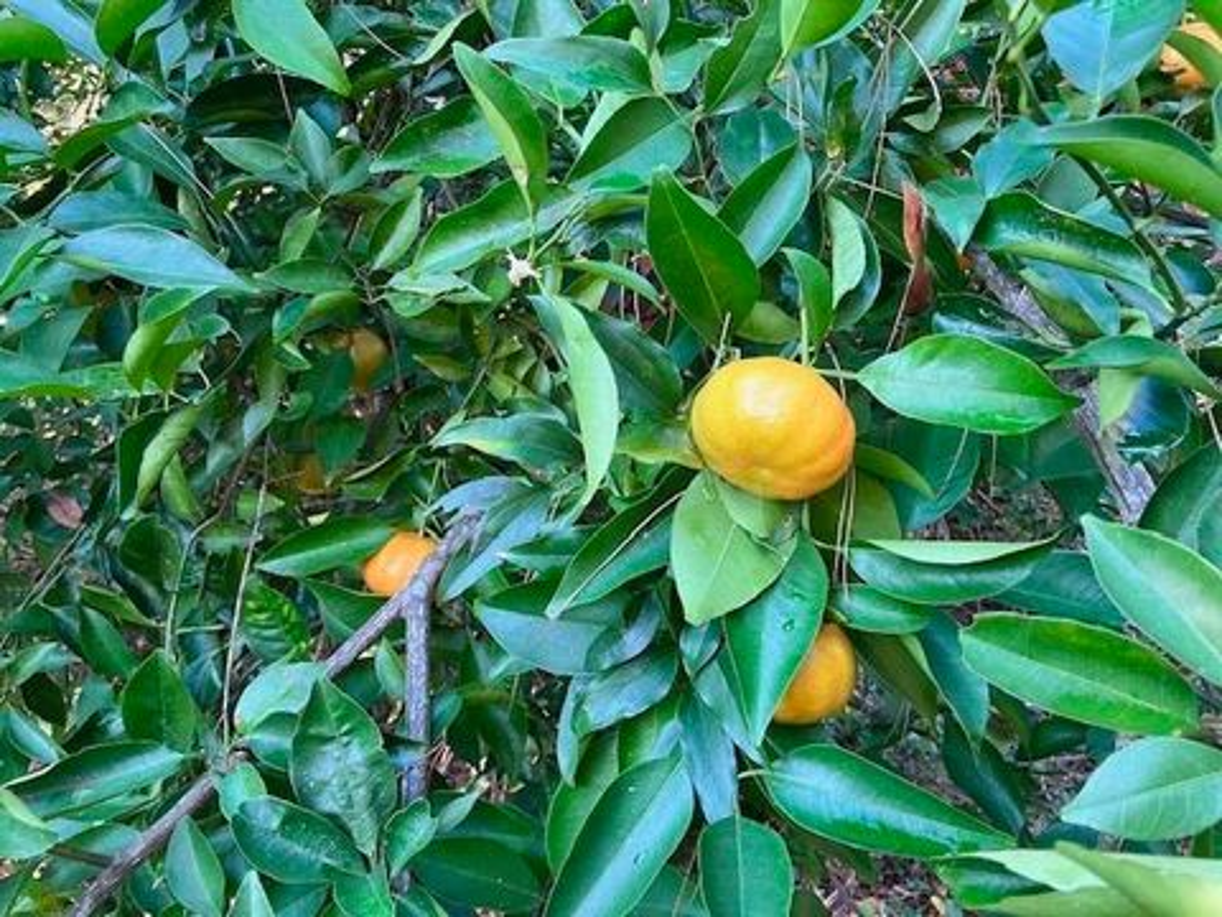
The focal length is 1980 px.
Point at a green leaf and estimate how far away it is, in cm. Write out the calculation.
Location: (871, 806)
Endpoints: (767, 773), (1011, 844)
Apparent size = √((1011 - 767)² + (844 - 773)²) = 254 px
True size ≈ 10.5 cm
Depth = focal length · true size / apparent size = 1980 · 10.5 / 254 = 81.9 cm
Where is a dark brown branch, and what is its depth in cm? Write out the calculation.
Location: (1085, 416)
Endpoints: (983, 253), (1144, 510)
Apparent size = √((1144 - 983)² + (510 - 253)²) = 303 px
True size ≈ 12.8 cm
Depth = focal length · true size / apparent size = 1980 · 12.8 / 303 = 83.6 cm
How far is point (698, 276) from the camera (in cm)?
80.9
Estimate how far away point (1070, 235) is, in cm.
80.7
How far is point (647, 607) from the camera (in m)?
0.865
